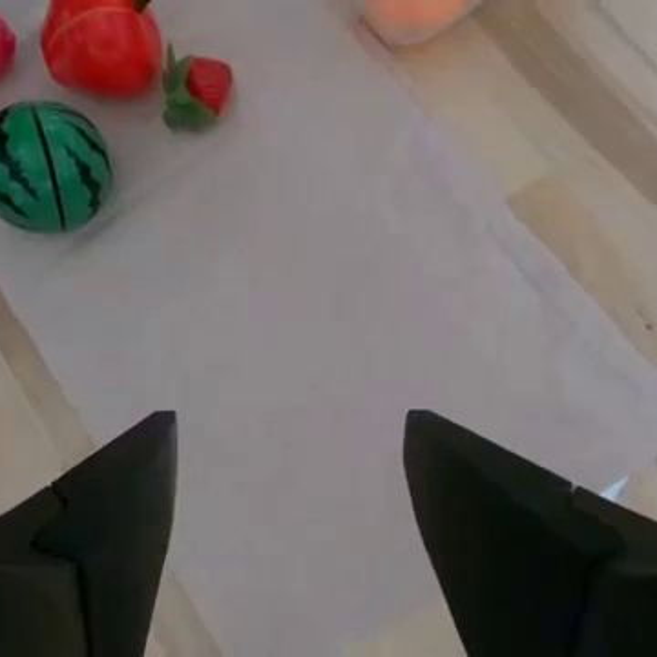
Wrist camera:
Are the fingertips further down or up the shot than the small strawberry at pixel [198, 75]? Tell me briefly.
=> In the shot, the fingertips appear further down.
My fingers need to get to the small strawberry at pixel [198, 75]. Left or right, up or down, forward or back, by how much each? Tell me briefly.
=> Looks like 3.3 cm to the left, 7.2 cm up and 21.7 cm forward.
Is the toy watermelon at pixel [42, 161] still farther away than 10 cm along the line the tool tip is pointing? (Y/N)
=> Y
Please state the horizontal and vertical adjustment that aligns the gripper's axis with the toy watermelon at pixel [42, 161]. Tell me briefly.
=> Jog 9.9 cm to the left and 3.5 cm up.
